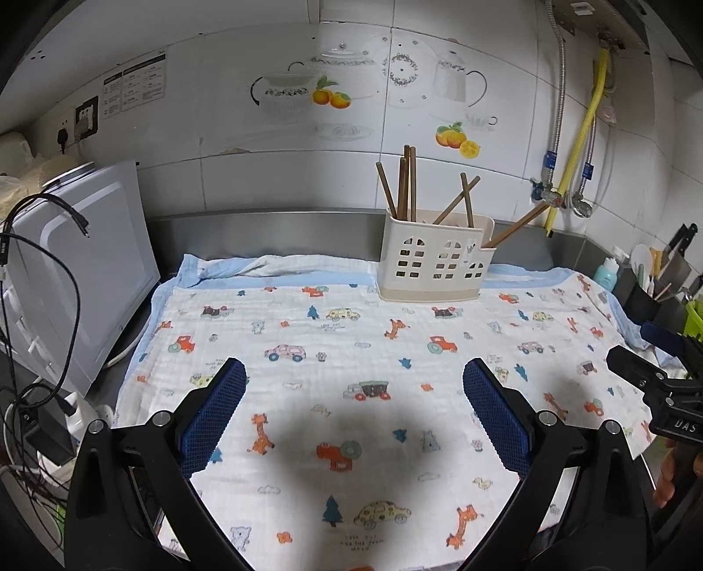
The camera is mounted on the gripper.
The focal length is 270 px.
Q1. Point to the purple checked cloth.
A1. I'd need a view that shows the purple checked cloth, and this one doesn't.

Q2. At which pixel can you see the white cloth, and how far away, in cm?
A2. <308, 369>, 32.0 cm

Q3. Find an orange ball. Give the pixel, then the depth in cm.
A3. I can't answer that: there isn't an orange ball in the photo.

